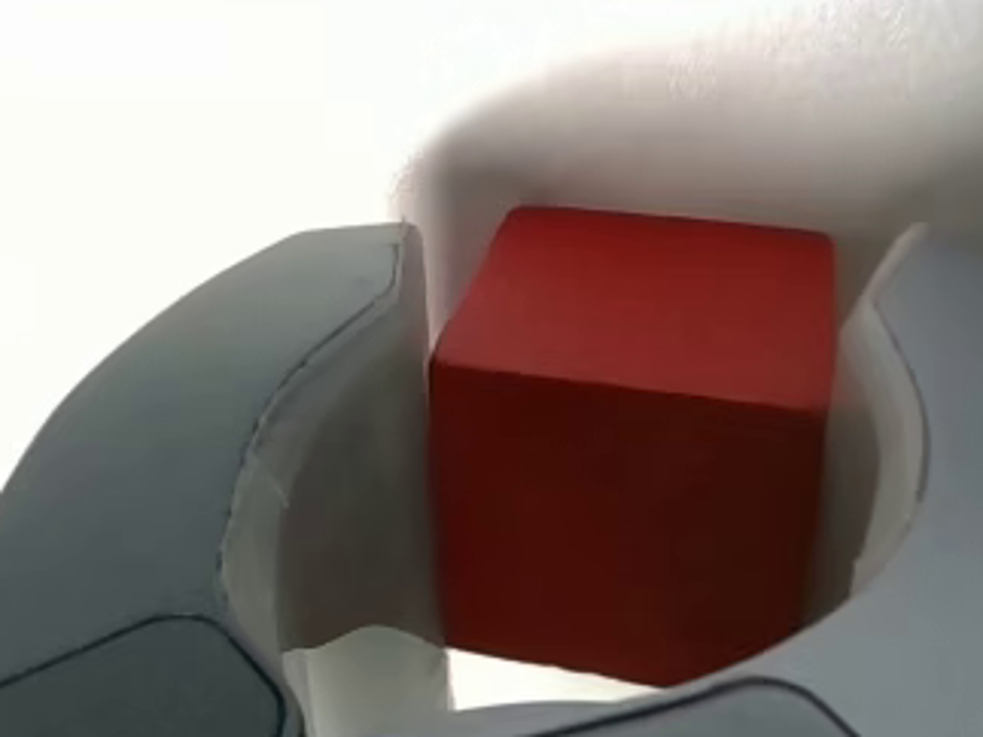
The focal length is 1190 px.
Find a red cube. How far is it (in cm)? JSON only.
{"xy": [628, 366], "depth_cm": 11.6}
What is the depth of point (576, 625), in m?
0.127
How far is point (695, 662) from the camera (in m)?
0.125
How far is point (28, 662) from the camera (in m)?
0.075
